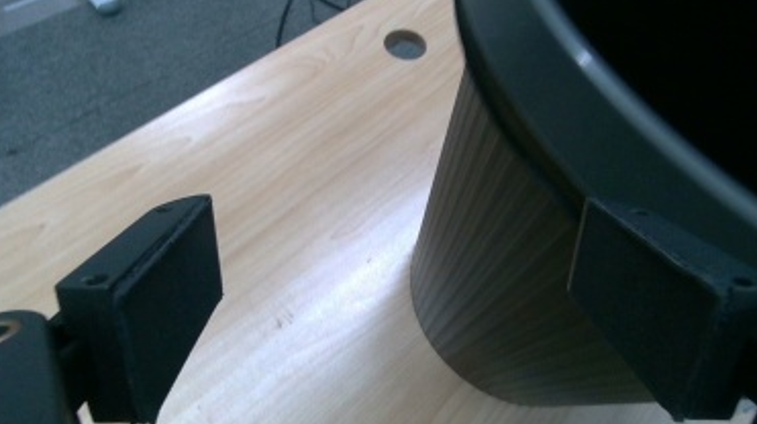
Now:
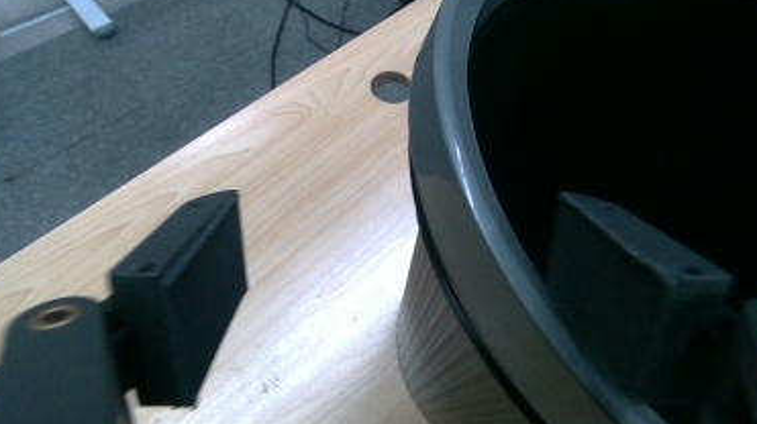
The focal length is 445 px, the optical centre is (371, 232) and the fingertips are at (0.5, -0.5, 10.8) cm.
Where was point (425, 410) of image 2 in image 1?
[438, 348]
